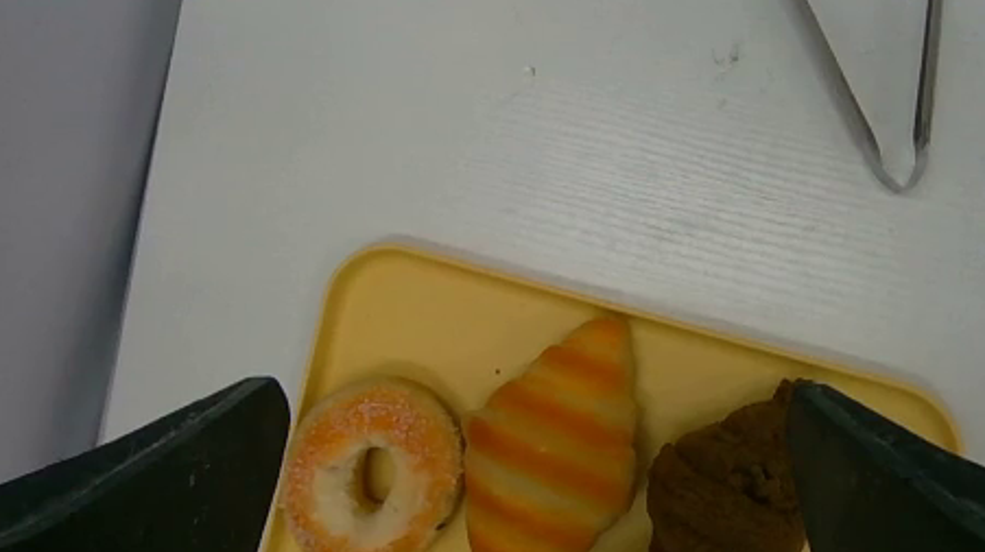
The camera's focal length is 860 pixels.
> When packing items in order from the camera's right side to its left side, would the gripper be packed before the bread at 728,494?
No
> Is the bread at 728,494 neither left of the centre nor in the exact middle of the photo?
Yes
